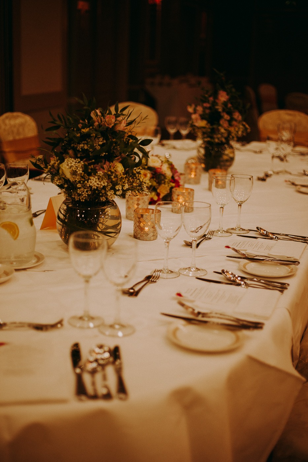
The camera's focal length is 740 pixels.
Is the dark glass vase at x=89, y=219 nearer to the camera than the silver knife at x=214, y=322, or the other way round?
the silver knife

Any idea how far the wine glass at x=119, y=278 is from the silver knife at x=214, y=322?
~0.7 feet

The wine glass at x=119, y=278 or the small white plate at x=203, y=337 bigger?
the wine glass

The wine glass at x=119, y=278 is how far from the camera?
~4.9 feet

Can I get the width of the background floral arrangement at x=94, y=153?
~1.0 feet

